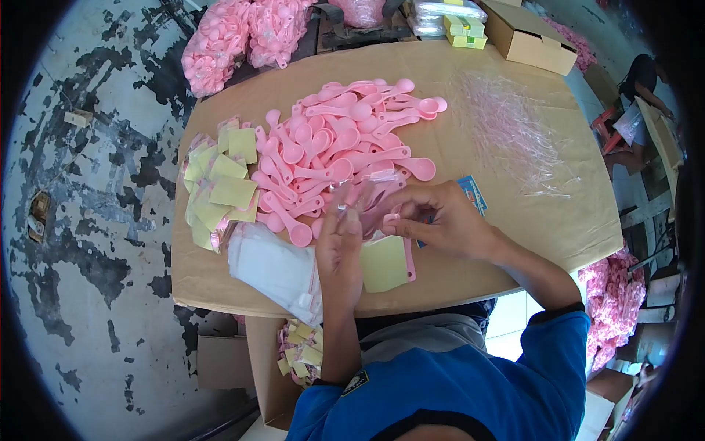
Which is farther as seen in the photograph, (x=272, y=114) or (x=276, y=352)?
(x=276, y=352)

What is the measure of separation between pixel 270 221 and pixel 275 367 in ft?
2.711

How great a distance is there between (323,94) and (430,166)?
247 millimetres

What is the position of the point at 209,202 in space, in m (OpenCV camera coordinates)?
(-0.256, -0.027, 0.359)

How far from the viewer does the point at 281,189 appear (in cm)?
37.2

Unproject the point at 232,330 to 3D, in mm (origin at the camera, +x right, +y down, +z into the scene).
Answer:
(-701, 688, 1110)

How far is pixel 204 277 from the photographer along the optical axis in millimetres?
390

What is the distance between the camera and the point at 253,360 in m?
0.681

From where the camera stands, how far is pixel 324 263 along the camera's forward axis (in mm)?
239

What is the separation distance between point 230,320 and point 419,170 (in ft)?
4.277

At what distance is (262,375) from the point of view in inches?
27.34

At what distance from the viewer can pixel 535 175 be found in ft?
0.946

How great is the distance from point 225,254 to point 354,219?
30.8cm

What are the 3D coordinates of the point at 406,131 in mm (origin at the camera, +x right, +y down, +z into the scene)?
(105, -154, 379)

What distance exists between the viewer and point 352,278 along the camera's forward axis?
222mm

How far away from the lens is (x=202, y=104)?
1.760 feet

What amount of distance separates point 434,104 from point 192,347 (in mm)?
1348

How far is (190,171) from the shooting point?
0.423 m

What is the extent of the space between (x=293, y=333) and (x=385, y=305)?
80.6cm
